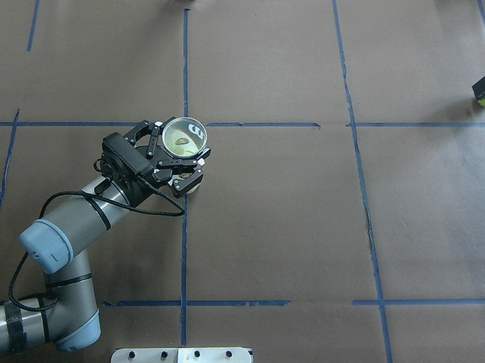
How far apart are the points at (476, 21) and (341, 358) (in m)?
0.945
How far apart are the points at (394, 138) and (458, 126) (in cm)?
15.7
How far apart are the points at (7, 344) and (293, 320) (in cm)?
50.7
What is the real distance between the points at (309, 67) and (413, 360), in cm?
67.8
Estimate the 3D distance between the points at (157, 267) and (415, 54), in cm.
83.9
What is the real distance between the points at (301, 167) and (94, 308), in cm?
52.6
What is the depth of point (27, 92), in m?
0.928
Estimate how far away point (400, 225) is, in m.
0.818
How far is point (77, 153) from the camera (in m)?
0.866
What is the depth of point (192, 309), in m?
0.756
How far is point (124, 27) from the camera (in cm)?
99.5
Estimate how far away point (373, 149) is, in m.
0.879
